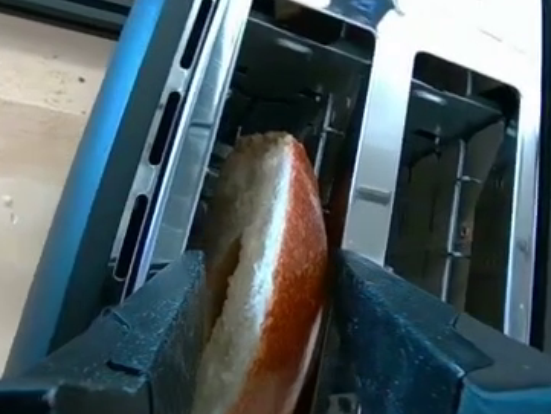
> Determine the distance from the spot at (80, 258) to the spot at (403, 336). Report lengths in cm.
About 6.8 centimeters.
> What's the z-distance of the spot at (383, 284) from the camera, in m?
It's 0.088 meters away.
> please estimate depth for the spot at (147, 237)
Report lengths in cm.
Roughly 10.6 centimeters from the viewpoint.
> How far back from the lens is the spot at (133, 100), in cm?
Roughly 11.2 centimeters.
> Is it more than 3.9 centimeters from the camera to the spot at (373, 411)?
Yes.
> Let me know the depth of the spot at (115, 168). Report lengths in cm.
The depth is 10.8 centimeters.
